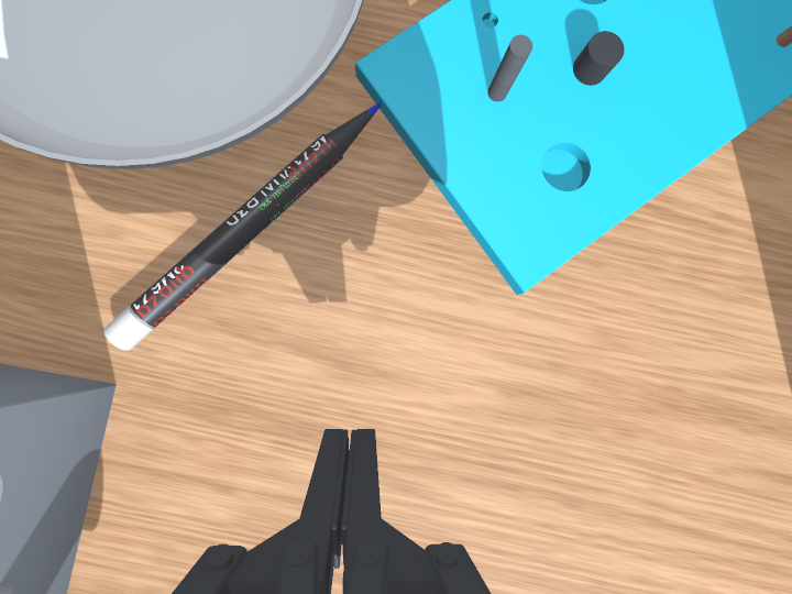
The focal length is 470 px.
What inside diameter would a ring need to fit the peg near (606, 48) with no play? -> 1.3 cm
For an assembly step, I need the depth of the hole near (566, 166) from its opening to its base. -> 0.7 cm
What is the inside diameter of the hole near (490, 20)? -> 0.6 cm
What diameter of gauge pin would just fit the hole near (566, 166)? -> 1.8 cm
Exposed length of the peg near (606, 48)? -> 1.3 cm
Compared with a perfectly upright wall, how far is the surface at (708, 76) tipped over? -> 90 degrees
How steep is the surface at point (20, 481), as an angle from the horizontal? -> 90 degrees
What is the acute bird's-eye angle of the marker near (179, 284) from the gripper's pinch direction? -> 44 degrees
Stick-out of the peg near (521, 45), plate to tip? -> 2.8 cm
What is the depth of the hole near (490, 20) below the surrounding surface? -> 0.4 cm
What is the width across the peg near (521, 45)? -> 0.7 cm
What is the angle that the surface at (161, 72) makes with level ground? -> 0 degrees
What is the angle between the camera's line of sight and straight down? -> 6 degrees
